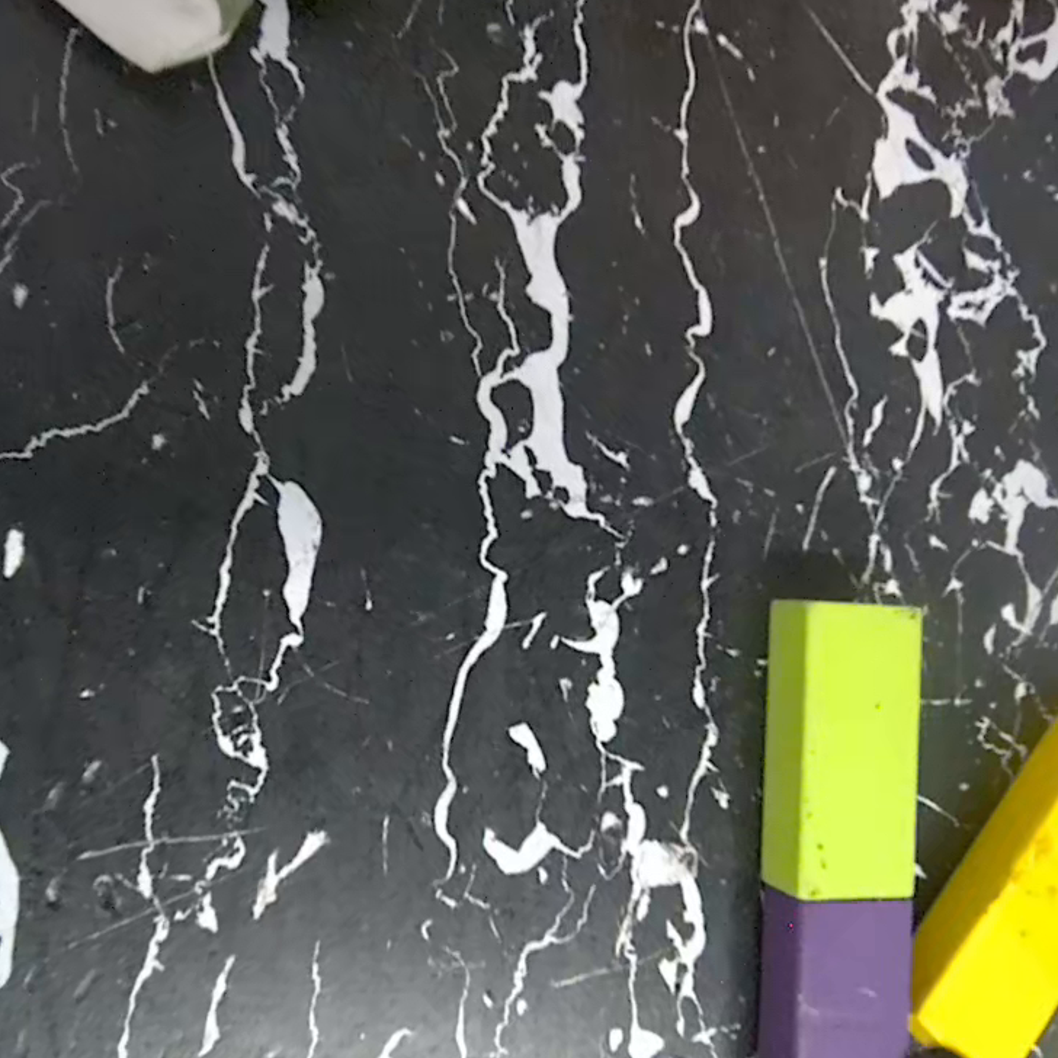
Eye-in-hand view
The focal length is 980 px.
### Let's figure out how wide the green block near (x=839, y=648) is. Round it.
0.03 meters.

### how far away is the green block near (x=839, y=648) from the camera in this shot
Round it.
0.21 meters.

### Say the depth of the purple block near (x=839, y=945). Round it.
0.21 meters.

